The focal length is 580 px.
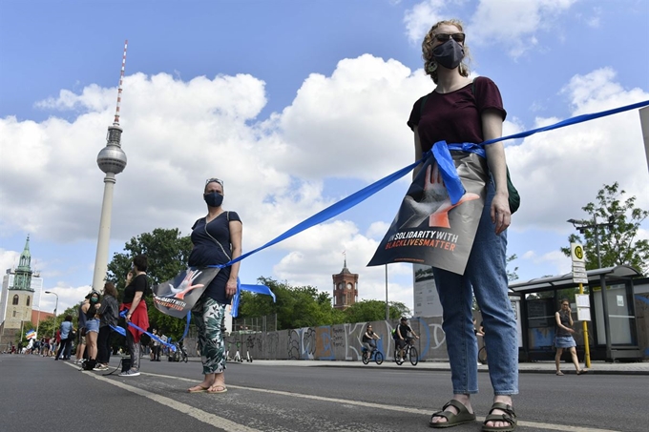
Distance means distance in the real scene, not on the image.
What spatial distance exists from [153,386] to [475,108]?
4462mm

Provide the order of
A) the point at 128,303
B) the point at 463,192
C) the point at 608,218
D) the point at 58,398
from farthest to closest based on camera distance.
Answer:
the point at 608,218
the point at 128,303
the point at 58,398
the point at 463,192

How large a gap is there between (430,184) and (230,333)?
48.5 meters

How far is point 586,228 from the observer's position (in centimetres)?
2886

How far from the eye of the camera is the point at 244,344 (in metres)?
45.0

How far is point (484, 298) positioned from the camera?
2869mm

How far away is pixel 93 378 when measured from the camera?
7.93 m

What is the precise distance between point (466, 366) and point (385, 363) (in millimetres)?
21798

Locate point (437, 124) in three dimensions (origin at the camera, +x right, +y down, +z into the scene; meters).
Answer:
(0.60, -0.48, 3.08)

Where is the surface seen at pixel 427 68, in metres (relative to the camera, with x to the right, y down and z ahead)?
(0.57, -0.83, 3.27)

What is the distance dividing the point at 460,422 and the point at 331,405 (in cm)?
118

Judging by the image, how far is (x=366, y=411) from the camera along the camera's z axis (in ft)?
11.4

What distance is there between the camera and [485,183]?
289 centimetres

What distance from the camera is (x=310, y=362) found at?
92.7 feet

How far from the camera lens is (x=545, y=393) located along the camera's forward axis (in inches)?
231

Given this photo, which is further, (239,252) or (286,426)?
(239,252)

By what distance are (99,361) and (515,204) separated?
32.6 ft

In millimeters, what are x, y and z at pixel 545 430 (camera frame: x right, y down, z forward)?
(1004, 976, 2658)

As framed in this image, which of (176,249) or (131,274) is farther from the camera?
(176,249)

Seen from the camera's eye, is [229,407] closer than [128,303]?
Yes

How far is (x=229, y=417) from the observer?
131 inches

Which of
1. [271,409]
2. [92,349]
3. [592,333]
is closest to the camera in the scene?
[271,409]

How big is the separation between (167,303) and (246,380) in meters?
2.79
